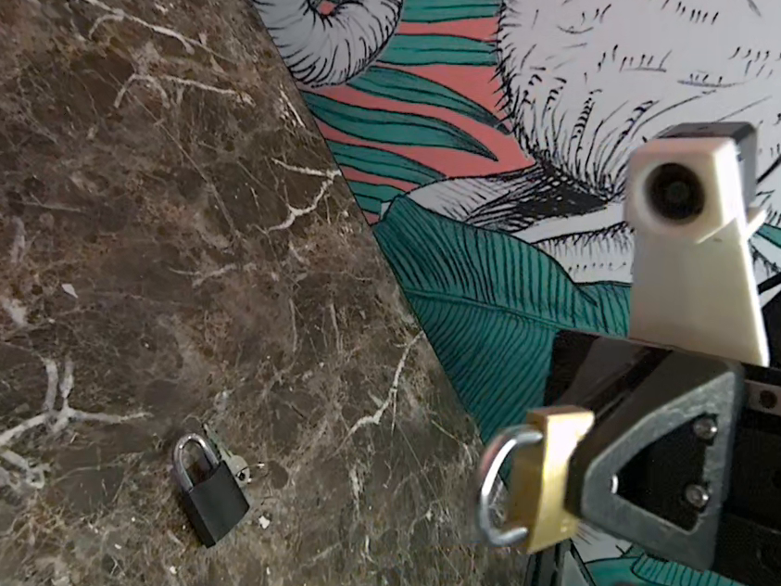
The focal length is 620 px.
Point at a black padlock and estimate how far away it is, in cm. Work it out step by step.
Position in the image: (215, 502)
Edge pixels: (178, 439), (229, 530)
Apparent size = √((229 - 178)² + (530 - 439)²) = 104 px
Physical size ≈ 5.1 cm
Depth = focal length · physical size / apparent size = 620 · 5.1 / 104 = 30.4 cm
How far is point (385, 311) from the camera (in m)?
0.593
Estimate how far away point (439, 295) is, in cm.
72.7
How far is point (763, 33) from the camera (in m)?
0.573
